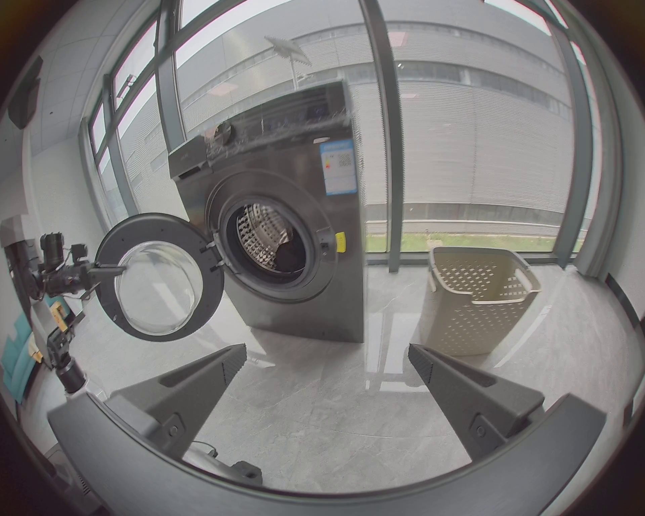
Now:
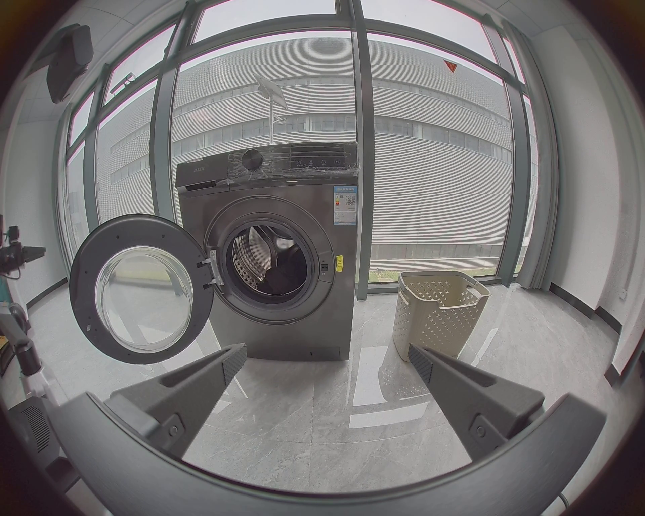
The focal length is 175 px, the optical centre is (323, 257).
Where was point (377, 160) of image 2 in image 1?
[404, 106]
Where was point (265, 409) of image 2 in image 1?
[274, 383]
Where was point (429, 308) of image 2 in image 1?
[459, 301]
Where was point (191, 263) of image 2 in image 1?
[194, 249]
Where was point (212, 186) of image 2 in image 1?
[199, 171]
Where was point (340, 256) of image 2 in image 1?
[340, 233]
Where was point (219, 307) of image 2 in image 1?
[231, 286]
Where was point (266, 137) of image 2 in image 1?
hidden
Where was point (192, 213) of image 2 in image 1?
[190, 200]
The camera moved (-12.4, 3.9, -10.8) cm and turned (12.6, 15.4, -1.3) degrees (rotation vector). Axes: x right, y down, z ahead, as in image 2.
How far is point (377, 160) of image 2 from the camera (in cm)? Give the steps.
Same point in image 1: (404, 106)
Lens distortion: too large to triangulate
Depth by eye ≈ 94.8 cm
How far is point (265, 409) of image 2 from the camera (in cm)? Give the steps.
Same point in image 1: (274, 383)
Lens distortion: too large to triangulate
Depth by eye ≈ 49.4 cm
